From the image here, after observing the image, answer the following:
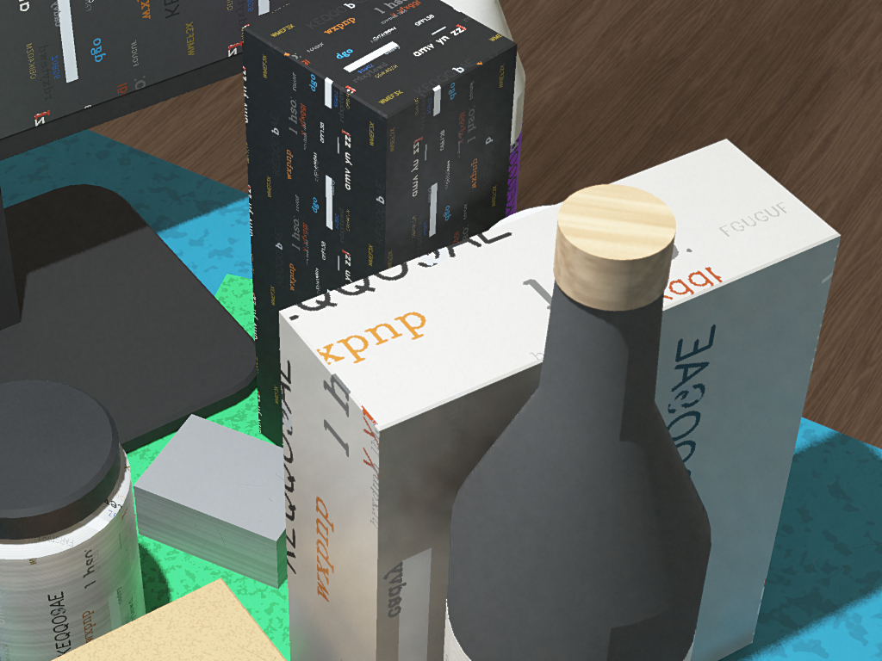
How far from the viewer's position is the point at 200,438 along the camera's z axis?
819 millimetres

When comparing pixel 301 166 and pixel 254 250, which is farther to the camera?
pixel 254 250

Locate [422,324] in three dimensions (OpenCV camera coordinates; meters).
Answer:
(-0.006, -0.002, 0.605)

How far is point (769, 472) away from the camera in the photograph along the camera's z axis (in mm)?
711

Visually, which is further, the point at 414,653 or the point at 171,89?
the point at 171,89

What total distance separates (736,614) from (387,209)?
208 millimetres

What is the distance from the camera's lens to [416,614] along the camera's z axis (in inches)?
25.22

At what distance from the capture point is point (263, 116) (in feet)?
2.423

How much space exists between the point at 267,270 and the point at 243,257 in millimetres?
160

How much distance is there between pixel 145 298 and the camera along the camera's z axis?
91.0 cm

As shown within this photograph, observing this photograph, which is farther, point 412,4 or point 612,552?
point 412,4

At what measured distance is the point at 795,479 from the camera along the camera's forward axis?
853 mm

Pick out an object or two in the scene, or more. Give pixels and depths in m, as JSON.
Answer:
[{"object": "block", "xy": [218, 500], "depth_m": 0.794}]

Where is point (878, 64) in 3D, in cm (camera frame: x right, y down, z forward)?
(57.4, -34.8, 260.6)

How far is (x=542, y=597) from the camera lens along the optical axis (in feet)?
1.808

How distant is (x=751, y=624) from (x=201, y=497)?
0.731 feet

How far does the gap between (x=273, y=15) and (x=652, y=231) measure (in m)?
0.270

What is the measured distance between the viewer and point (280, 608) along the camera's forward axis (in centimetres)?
79.2
